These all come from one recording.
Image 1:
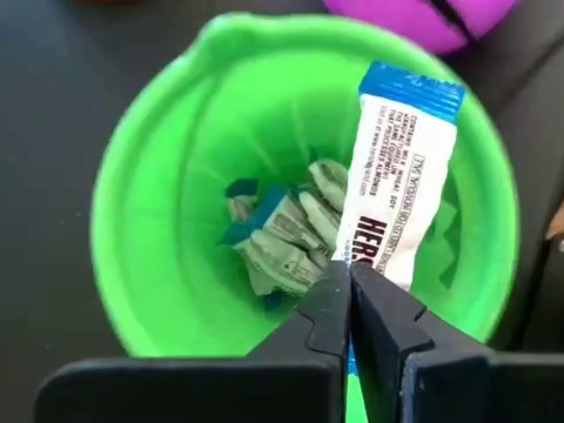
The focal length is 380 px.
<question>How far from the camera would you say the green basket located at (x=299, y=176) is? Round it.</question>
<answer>25cm</answer>
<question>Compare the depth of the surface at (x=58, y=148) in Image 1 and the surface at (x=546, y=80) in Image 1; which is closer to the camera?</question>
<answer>The surface at (x=546, y=80) in Image 1</answer>
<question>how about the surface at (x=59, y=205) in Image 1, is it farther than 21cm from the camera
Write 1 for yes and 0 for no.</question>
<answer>1</answer>
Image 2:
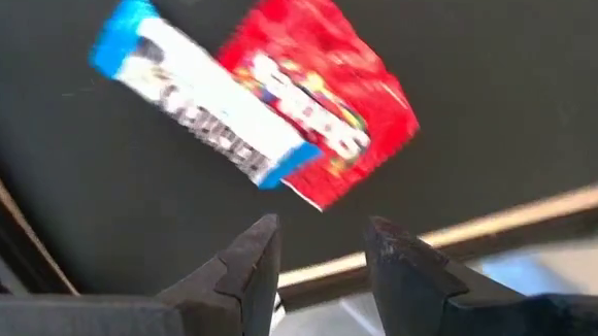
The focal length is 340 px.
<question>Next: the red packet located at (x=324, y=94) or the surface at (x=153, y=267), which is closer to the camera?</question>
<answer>The red packet located at (x=324, y=94)</answer>
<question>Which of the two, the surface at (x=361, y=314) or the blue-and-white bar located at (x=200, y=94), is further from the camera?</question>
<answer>The surface at (x=361, y=314)</answer>
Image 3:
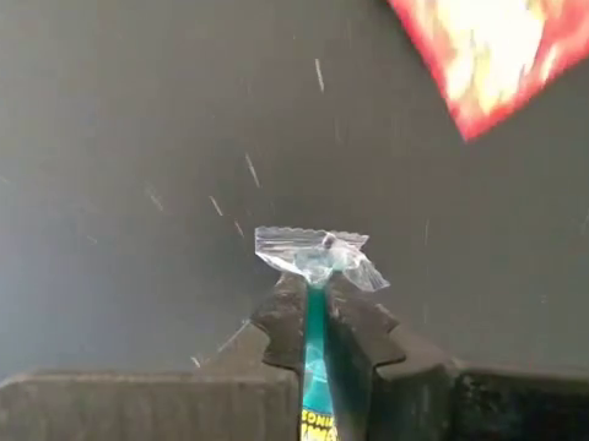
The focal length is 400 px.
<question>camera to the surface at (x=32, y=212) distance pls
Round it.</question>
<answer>14cm</answer>
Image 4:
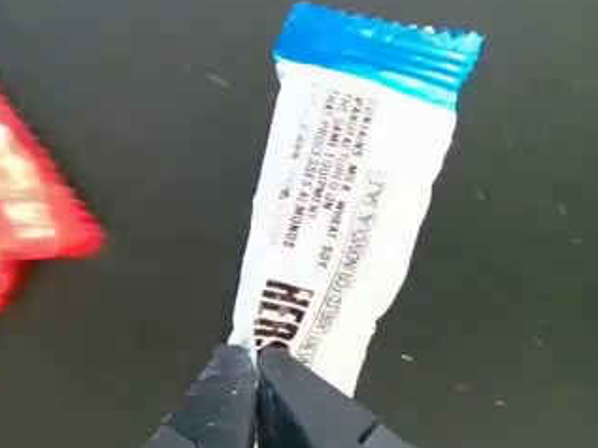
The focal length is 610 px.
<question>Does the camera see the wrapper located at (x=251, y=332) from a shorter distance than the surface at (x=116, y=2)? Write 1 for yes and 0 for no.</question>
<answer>1</answer>
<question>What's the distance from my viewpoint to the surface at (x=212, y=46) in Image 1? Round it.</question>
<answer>16cm</answer>
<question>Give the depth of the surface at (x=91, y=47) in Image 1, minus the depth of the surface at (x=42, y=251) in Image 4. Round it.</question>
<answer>18cm</answer>
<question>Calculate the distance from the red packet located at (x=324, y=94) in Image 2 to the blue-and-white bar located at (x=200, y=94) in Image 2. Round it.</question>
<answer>5cm</answer>
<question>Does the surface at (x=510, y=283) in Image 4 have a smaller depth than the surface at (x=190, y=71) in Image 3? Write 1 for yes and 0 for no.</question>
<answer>0</answer>
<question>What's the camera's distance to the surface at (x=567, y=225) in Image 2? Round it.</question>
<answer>19cm</answer>
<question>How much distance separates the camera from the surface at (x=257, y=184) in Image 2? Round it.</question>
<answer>15cm</answer>
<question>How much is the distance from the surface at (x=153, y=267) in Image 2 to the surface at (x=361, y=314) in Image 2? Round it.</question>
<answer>13cm</answer>
